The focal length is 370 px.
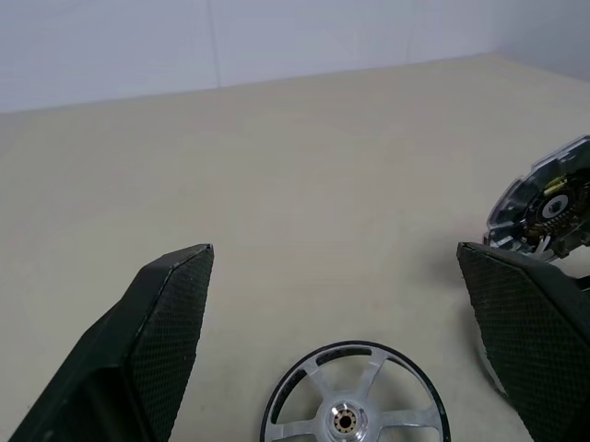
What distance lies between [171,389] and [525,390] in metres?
0.071

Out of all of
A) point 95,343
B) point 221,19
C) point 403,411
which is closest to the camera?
point 95,343

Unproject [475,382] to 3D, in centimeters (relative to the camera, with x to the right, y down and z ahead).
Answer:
(9.1, 8.3, 18.7)

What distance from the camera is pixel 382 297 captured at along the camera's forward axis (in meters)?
0.234

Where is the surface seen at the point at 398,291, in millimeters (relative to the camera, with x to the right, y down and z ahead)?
(66, 46, 238)

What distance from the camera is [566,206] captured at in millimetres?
182

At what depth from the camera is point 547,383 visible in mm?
67

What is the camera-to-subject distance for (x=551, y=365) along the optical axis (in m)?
0.066

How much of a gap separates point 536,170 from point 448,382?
11.3cm

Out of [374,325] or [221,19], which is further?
[221,19]

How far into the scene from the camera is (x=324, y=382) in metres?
0.178

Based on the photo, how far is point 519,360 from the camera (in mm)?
75

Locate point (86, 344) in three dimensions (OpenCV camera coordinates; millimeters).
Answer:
(-36, 21, 61)

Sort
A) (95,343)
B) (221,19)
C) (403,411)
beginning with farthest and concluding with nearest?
(221,19)
(403,411)
(95,343)

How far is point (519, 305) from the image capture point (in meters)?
0.075

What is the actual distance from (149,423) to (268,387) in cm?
13.4

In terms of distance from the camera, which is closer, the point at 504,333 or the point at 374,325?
the point at 504,333

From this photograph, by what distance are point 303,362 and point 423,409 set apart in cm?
6.1

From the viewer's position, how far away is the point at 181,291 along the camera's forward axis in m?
0.078

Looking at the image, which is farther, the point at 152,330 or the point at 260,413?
the point at 260,413

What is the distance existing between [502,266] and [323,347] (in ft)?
0.426

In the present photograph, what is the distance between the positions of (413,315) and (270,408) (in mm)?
102

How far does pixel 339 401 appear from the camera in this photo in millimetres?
166
